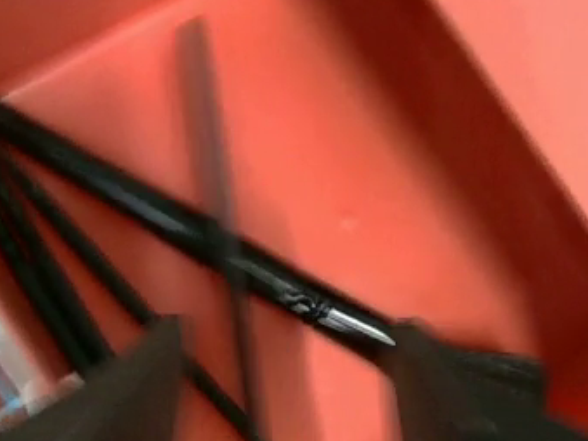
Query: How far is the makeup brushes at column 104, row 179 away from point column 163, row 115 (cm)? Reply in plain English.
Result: The makeup brushes at column 104, row 179 and point column 163, row 115 are 3.1 cm apart.
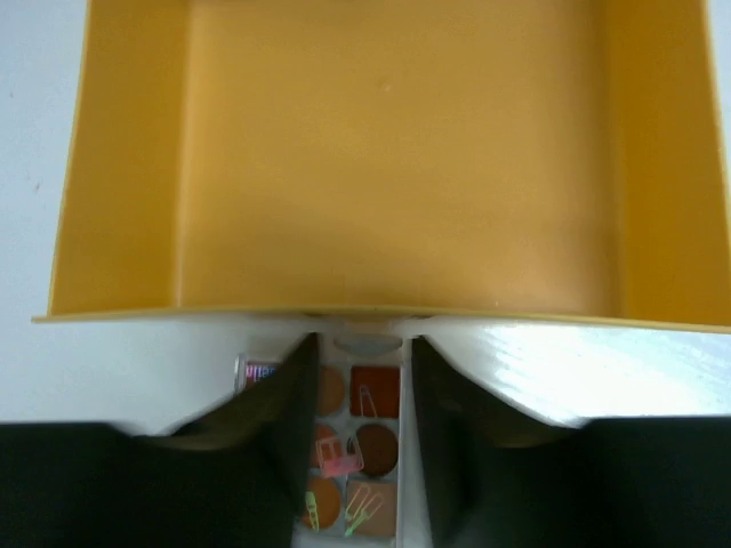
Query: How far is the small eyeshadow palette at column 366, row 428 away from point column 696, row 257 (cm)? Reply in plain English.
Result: The small eyeshadow palette at column 366, row 428 and point column 696, row 257 are 11.9 cm apart.
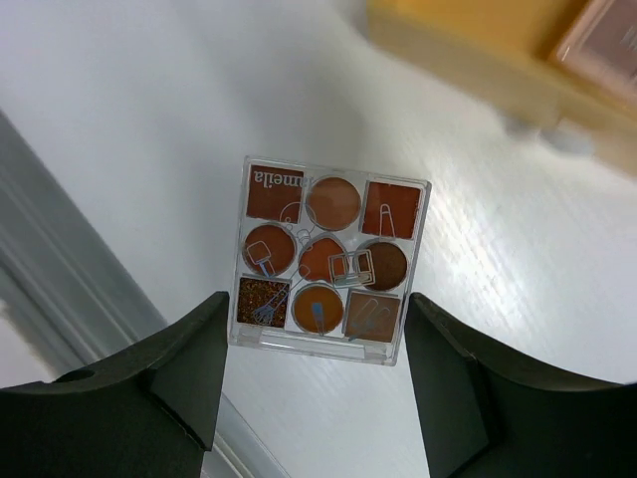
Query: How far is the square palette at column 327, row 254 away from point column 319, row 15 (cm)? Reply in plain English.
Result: The square palette at column 327, row 254 and point column 319, row 15 are 12.6 cm apart.
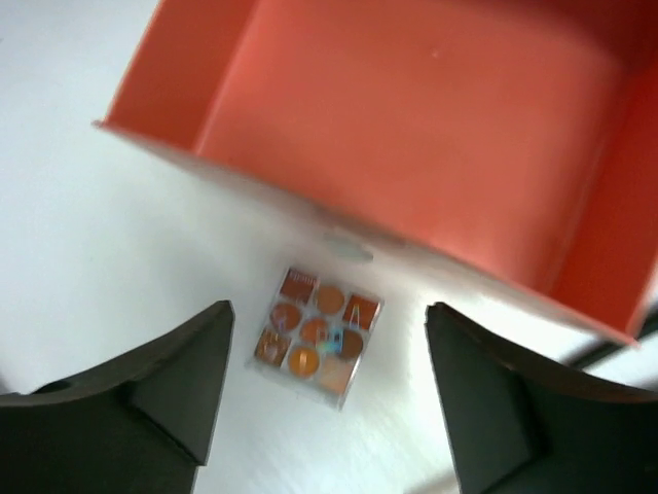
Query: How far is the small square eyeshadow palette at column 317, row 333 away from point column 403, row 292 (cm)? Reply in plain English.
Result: The small square eyeshadow palette at column 317, row 333 and point column 403, row 292 are 5.9 cm apart.
